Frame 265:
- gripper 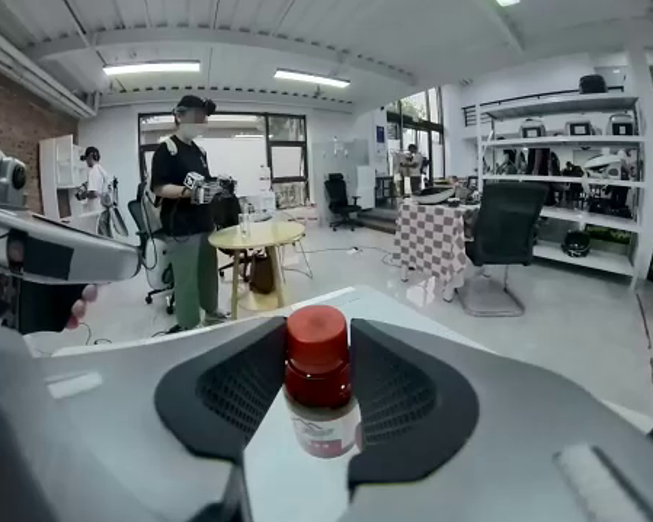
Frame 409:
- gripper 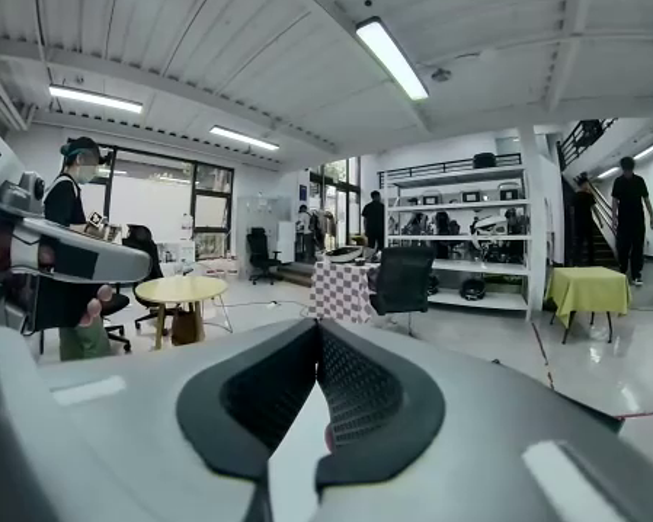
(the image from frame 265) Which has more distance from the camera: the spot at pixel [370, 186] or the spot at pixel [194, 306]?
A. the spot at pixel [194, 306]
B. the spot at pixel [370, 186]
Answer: B
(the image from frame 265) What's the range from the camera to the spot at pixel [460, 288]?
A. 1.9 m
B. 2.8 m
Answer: A
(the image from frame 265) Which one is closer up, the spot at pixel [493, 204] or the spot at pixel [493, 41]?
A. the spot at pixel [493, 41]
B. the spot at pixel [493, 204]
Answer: B
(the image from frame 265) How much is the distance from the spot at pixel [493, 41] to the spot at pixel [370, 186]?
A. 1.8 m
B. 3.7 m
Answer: B
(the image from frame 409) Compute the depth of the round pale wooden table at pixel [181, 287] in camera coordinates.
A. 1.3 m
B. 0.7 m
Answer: A
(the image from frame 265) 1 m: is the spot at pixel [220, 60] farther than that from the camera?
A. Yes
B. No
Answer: A
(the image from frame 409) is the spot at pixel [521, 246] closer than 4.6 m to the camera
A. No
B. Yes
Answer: B
